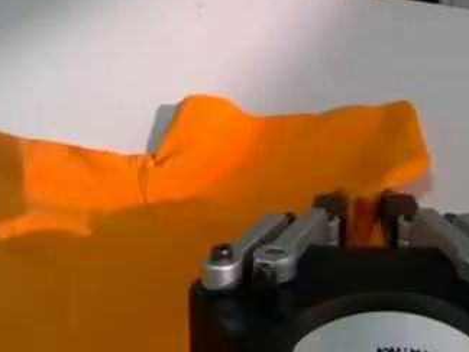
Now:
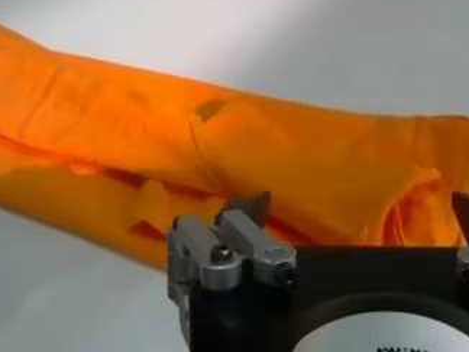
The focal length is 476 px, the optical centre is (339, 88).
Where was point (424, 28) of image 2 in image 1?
[448, 169]
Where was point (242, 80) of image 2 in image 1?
out of view
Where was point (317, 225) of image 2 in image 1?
out of view
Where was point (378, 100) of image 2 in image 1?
out of view
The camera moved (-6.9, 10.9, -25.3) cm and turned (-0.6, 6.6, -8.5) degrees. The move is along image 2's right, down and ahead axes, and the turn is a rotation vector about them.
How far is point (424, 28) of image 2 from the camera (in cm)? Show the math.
Match in image 1: (448, 169)
Lens distortion: small
Without the rotation = (448, 169) rotated by (0.6, -6.6, 8.5) degrees = (379, 173)
Shift in y = 173 − 28 = 145 px
Pixels from centre = 173 − 88 = 85 px
Depth = (focal length × move down − pixels from centre × move ahead) ÷ shift = (476 × 10.9 − 85 × (-25.3)) ÷ 145 = (5188.4 − (-2150.5)) ÷ 145 = 7338.9 ÷ 145 = 50.6 cm
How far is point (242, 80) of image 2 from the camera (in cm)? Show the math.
Match in image 1: out of view, so can't triangulate
Estimated depth ≈ 38.1 cm
